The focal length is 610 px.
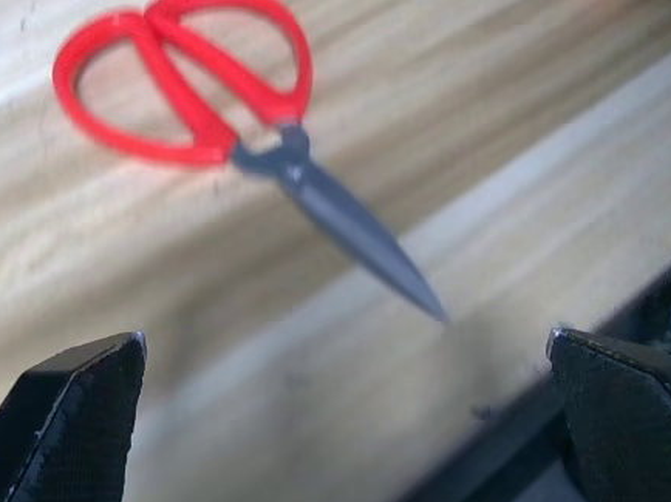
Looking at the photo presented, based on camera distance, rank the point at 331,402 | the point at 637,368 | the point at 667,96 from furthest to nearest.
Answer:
the point at 667,96 > the point at 331,402 > the point at 637,368

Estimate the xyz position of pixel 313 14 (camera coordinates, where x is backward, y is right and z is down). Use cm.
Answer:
(-24.1, -0.9, -9.1)

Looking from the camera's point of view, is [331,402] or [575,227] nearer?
[331,402]

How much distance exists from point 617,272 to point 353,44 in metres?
0.122

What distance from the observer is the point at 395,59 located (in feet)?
0.735

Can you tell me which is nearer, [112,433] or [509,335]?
[112,433]

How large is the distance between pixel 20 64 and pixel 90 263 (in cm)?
10.4

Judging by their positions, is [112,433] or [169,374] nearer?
[112,433]

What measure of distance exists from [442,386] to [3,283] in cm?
12.4

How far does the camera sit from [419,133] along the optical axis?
0.203 metres

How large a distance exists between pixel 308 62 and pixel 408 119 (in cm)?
4.2

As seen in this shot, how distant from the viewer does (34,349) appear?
0.153m

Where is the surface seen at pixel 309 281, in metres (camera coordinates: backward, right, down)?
(-0.169, -0.007, 0.009)

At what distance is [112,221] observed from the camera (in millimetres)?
180

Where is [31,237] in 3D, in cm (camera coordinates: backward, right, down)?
(-17.6, -9.0, -0.4)

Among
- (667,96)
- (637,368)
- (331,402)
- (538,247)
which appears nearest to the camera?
(637,368)

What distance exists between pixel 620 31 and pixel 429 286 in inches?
5.30

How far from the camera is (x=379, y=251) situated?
17.3cm

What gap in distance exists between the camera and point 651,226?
7.19 inches

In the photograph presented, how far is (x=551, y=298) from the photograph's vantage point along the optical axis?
168 millimetres

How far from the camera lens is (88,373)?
0.079 meters

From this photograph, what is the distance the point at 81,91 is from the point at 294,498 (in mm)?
161

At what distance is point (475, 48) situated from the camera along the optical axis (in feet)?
0.747
